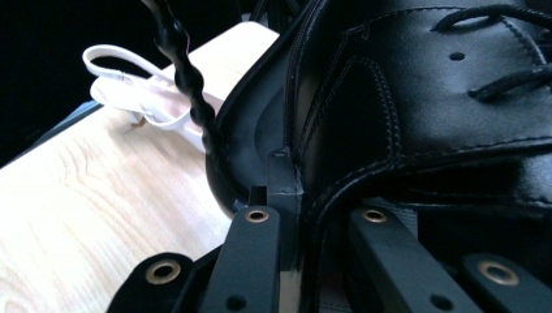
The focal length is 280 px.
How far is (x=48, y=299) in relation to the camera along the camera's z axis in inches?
10.47

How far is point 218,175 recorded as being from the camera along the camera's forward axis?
0.20 meters

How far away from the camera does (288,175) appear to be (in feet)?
0.31

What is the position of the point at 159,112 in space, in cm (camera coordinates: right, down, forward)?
(-12.7, -4.8, 31.0)

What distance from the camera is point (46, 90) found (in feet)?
2.83

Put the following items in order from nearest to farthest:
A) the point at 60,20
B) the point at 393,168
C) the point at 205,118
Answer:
the point at 393,168 → the point at 205,118 → the point at 60,20

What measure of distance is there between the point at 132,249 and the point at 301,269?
26.2 centimetres

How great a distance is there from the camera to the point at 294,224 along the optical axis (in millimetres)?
87

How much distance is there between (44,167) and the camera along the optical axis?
1.156 feet

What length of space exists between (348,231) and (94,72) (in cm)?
31.8

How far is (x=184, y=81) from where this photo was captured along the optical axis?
0.505ft

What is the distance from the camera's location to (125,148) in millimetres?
361

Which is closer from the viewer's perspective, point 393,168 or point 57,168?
point 393,168

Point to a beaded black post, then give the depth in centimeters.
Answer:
[189, 91], 16.0 centimeters

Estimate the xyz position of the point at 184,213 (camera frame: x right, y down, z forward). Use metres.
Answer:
(-0.099, 0.062, 0.306)

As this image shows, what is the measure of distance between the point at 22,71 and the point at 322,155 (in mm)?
1041

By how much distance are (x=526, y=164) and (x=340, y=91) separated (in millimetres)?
59

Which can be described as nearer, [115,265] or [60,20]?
[115,265]
